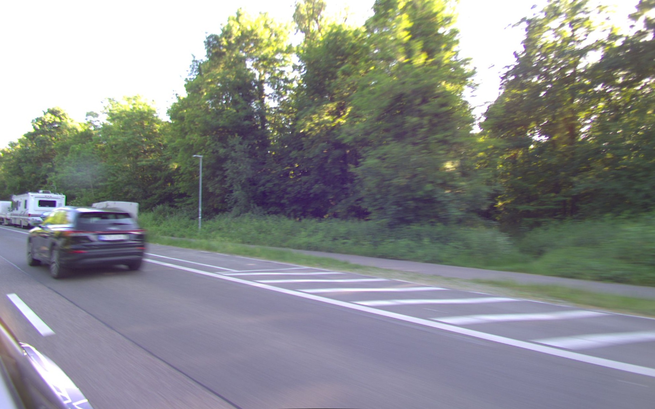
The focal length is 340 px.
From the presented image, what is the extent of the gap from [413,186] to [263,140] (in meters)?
15.7

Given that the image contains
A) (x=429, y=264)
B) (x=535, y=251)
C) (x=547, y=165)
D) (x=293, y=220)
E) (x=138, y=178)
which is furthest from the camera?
(x=138, y=178)

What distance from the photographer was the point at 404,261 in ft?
38.9

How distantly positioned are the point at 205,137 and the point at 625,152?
29294mm

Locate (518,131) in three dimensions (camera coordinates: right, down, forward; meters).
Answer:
(18.02, -6.45, 31.31)

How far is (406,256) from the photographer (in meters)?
12.3

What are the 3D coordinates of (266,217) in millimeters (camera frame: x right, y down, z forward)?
(-3728, 946, 22874)

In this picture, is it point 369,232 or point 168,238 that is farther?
point 369,232

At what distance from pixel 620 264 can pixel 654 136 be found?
47.0 feet

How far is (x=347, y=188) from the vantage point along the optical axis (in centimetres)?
2465

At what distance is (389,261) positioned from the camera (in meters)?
11.8

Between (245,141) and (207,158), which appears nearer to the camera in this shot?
(245,141)

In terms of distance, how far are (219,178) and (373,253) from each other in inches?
621

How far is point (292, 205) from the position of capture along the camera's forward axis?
24.4 meters

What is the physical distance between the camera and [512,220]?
31.1 metres

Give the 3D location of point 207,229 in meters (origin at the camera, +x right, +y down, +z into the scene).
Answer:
(-7.57, 1.69, 22.39)

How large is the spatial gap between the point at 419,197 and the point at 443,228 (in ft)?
4.76

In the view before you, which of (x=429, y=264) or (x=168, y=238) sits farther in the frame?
(x=429, y=264)

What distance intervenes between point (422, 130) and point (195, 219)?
20211 mm

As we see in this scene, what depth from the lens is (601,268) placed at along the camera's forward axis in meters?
8.68

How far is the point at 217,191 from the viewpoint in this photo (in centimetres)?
2738

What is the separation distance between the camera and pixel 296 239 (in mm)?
16324

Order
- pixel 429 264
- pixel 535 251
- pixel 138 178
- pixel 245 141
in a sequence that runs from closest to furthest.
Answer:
pixel 429 264 < pixel 535 251 < pixel 245 141 < pixel 138 178
